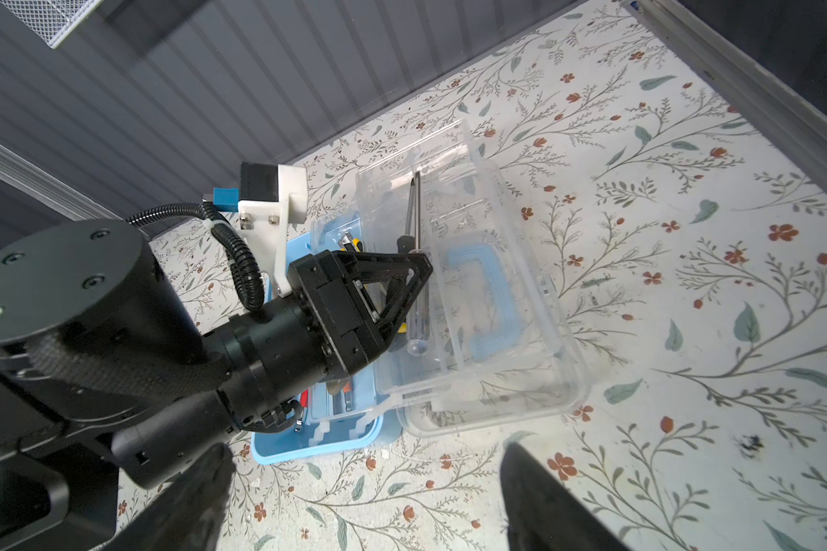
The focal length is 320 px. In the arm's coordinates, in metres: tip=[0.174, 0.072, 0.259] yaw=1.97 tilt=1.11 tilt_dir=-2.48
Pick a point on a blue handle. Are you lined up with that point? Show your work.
Blue handle: at (501, 295)
Where the gripper would land if lowered straight down: (501, 487)
Gap right in the image: about 0.040 m
Gap up in the image: about 0.169 m
Image right, in the arm's axes = (cos(yaw), sin(yaw)) = (cos(1.97), sin(1.97)) = (-0.389, 0.921)
Image up, in the arm's axes = (-sin(yaw), cos(yaw)) = (-0.921, -0.389)
Move = gap right * image right + gap up * image up = 0.040 * (-0.389, 0.921) + 0.169 * (-0.921, -0.389) = (-0.171, -0.029) m
Goal = tip + move = (0.174, 0.072) + (-0.171, -0.029) = (0.003, 0.043) m
Length of the move = sqrt((-0.171)^2 + (-0.029)^2) = 0.173 m
Lined up (within 0.02 m)? 0.173 >= 0.02, so no
